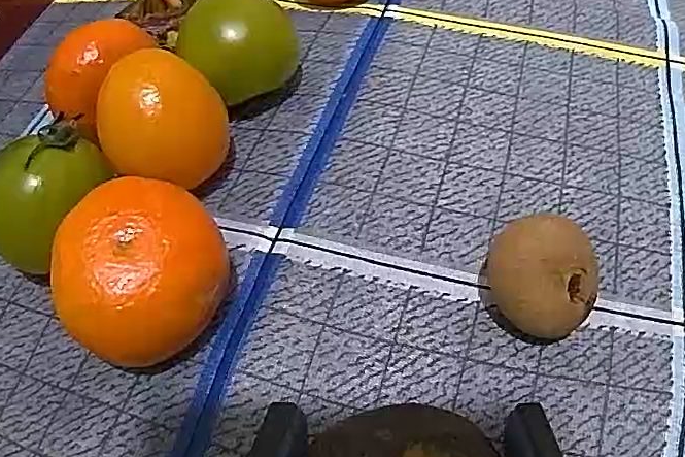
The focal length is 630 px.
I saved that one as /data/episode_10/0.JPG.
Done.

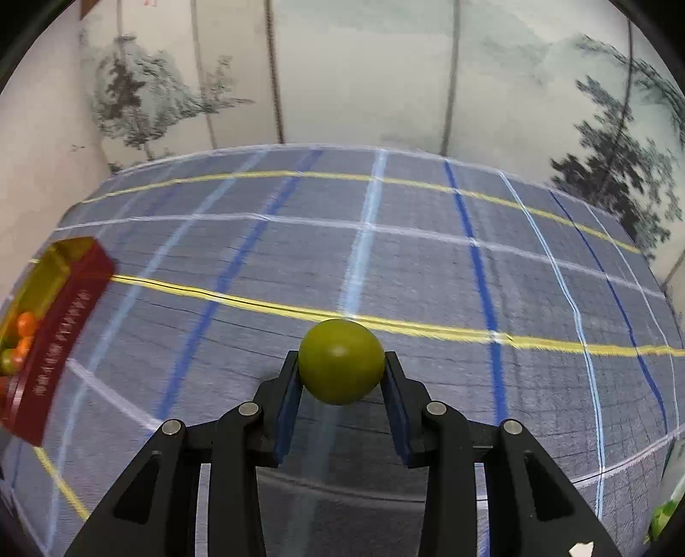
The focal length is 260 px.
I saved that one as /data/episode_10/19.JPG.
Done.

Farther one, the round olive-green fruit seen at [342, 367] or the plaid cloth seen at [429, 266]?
plaid cloth
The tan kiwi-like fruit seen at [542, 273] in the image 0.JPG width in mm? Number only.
25
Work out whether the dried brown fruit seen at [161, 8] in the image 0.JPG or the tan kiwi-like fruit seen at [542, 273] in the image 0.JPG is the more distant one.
dried brown fruit
